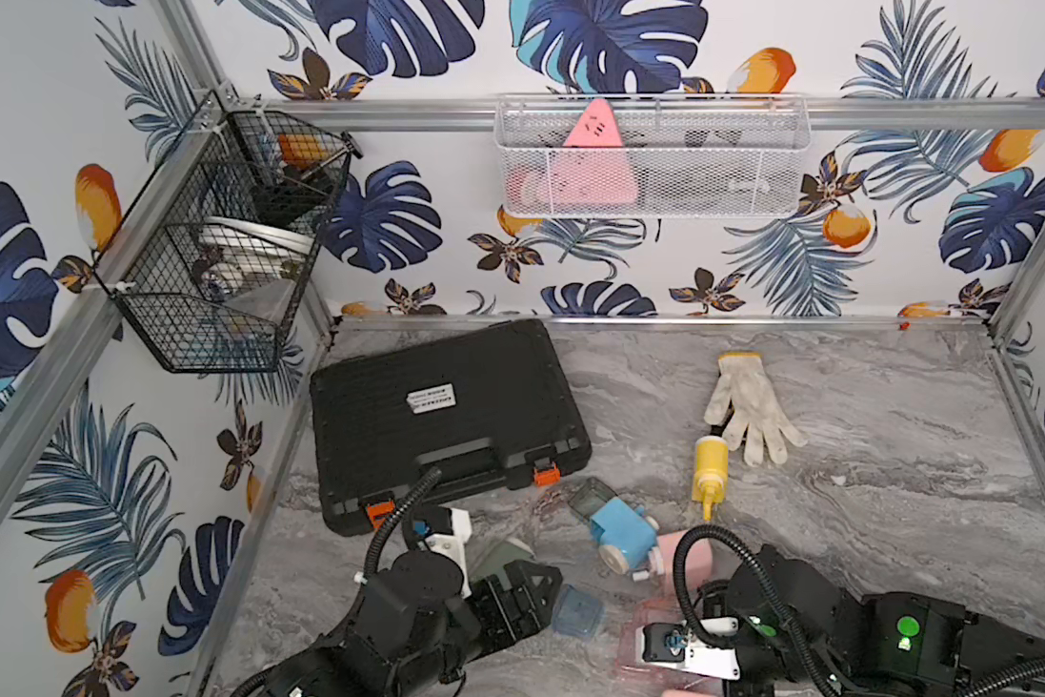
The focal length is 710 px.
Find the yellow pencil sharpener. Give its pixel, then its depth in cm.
(711, 479), 95.6 cm
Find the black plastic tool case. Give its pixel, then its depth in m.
(403, 427), 1.015 m
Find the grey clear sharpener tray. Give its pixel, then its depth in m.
(591, 496), 1.015 m
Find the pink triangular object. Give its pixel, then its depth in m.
(592, 166), 0.930 m
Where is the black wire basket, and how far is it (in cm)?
(211, 265), 85.7 cm
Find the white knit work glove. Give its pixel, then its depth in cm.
(757, 418), 108.2 cm
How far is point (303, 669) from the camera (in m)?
0.52
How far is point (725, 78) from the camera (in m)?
0.93
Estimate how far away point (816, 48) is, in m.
0.91
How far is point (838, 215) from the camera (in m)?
1.11
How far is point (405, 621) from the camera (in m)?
0.53
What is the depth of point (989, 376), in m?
1.18
